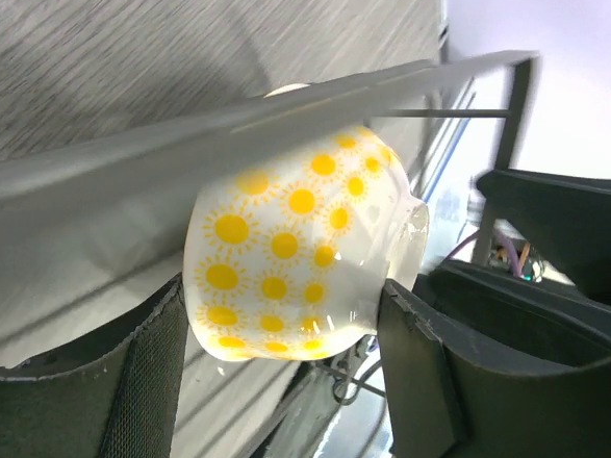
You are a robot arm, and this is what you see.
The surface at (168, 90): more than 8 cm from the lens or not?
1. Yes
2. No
1.
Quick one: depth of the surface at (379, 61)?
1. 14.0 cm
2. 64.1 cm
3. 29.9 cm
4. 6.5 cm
3.
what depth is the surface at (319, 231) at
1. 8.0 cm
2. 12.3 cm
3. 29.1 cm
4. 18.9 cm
2.
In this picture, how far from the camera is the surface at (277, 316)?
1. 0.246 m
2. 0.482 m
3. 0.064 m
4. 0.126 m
4.
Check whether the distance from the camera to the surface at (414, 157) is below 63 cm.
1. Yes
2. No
1.
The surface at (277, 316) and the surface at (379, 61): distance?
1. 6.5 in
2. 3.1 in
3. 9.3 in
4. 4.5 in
3.
